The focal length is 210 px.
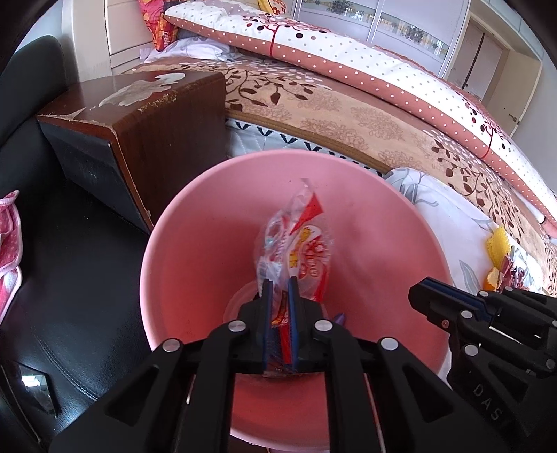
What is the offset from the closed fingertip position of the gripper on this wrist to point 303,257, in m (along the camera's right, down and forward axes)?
(0.015, -0.017, 0.004)

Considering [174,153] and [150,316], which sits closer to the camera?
[150,316]

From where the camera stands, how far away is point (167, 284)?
0.118m

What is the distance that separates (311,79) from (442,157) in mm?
314

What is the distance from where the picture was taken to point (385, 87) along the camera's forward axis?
0.361 meters

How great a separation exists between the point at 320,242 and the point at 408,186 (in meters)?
0.194

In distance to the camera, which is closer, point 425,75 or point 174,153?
point 174,153

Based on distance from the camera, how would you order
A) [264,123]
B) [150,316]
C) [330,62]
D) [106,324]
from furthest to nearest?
1. [330,62]
2. [264,123]
3. [106,324]
4. [150,316]

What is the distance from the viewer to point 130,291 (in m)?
0.231

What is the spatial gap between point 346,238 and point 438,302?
5.71 inches

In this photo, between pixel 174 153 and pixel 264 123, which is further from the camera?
pixel 264 123

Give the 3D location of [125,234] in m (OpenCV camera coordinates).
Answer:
(-0.242, 0.008, 0.273)

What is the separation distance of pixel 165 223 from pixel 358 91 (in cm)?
48.0

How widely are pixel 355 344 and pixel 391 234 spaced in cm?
15.3

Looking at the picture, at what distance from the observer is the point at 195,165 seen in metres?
0.269

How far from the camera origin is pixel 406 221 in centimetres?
17.2

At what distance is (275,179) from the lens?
0.654ft

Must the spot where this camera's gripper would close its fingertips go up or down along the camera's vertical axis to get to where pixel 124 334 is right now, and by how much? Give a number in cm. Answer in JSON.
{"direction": "down", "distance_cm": 10.0}

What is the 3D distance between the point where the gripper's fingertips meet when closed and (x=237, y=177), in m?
0.096

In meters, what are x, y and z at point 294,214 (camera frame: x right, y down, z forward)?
(0.009, -0.009, 0.126)

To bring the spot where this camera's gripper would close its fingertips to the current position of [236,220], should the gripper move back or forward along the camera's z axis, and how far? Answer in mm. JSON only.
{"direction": "forward", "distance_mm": 72}

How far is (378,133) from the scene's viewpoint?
0.301 metres

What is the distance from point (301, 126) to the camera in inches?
11.37

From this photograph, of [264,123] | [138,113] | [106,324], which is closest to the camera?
[138,113]

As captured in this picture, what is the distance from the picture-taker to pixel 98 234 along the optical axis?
26.4cm

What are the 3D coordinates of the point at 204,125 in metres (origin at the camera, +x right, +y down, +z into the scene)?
(-0.099, -0.137, 0.247)

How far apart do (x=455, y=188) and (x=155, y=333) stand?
425 mm
